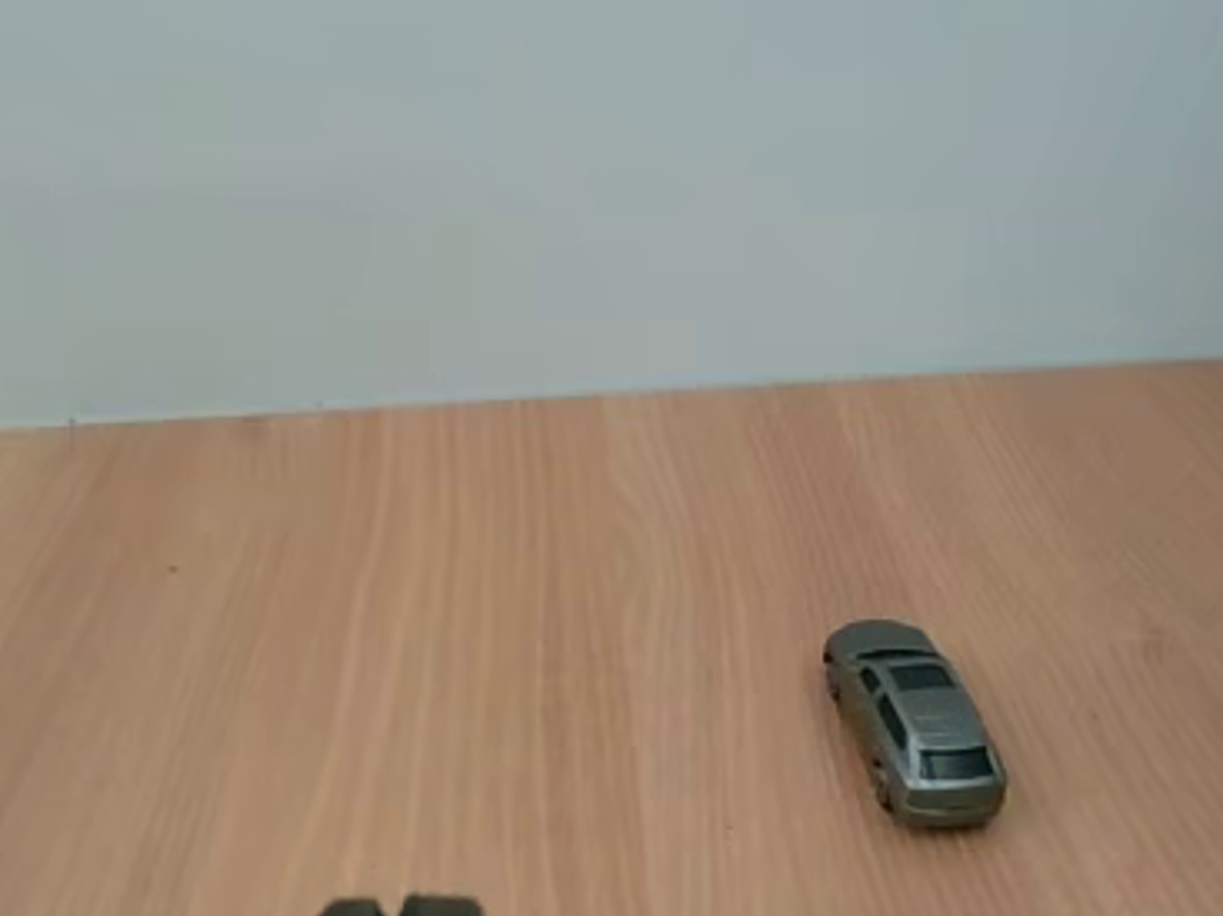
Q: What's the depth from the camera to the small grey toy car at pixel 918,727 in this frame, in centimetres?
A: 29.6
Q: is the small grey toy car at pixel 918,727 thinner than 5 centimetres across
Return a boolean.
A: true
